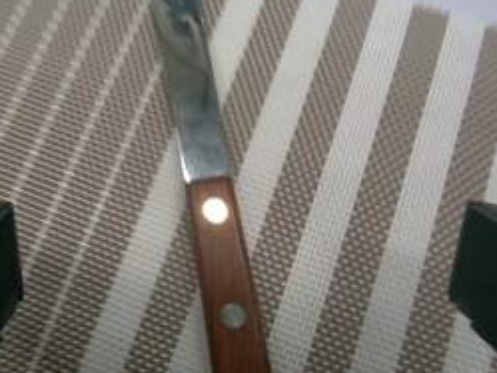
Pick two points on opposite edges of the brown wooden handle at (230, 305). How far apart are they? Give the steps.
Actual size ≈ 1.3 cm
Endpoints: (205, 310), (256, 300)
Size in pixels = √((256 − 205)² + (310 − 300)²) = 52 px
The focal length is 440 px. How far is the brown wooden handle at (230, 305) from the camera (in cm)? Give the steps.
Depth = focal length × actual size ÷ size in pixels = 440 × 1.3 ÷ 52 = 11.0 cm
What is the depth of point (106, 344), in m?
0.115
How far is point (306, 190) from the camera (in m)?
0.123
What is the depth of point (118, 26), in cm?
13.7
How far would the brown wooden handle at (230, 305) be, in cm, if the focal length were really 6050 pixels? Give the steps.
Depth = focal length × actual size ÷ size in pixels = 6050 × 1.3 ÷ 52 = 151.2 cm
